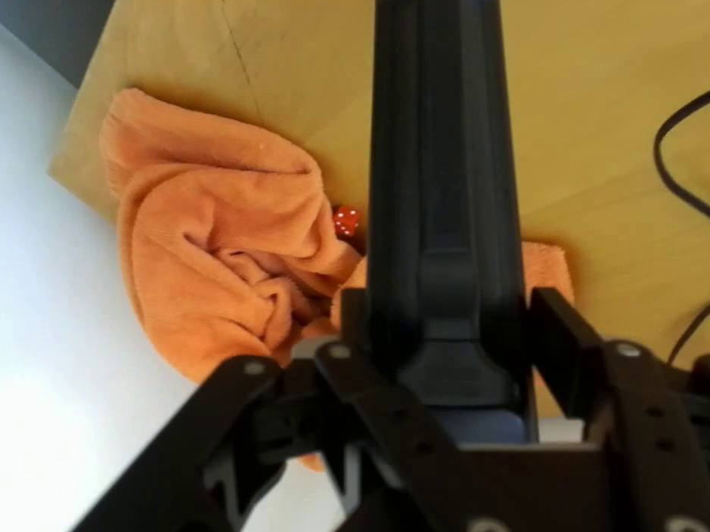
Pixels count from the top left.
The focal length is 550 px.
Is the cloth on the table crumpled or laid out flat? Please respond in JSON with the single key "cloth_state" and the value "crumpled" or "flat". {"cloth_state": "crumpled"}
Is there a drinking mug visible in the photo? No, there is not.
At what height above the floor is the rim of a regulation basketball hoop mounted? The rim of a regulation basketball hoop is mounted about 3.05 metres above the floor.
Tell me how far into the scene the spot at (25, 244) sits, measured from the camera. 56.4 cm, roughly.
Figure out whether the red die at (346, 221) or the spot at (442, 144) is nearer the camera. The spot at (442, 144), it seems.
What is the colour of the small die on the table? Red with white spots
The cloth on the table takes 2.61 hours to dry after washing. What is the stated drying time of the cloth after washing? 2.61 hours
